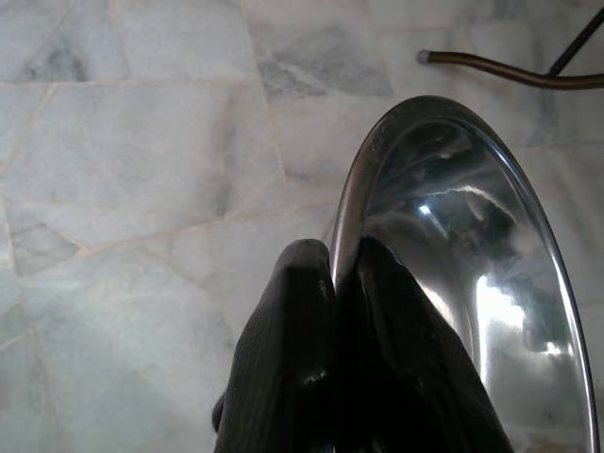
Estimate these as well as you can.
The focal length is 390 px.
The surface at column 582, row 397 sits 0.17 metres from the camera.
The surface at column 177, row 102 sits 0.69 metres from the camera.
The surface at column 147, row 271 sits 0.63 metres from the camera.
The surface at column 482, row 14 sits 0.85 metres from the camera.
The surface at column 120, row 17 sits 0.70 metres from the camera.
The surface at column 437, row 257 sits 0.18 metres from the camera.
Seen from the camera, the surface at column 556, row 353 lies at a depth of 0.18 metres.
A string stretched from the surface at column 482, row 14 to the surface at column 177, row 102 would measure 0.69 metres.
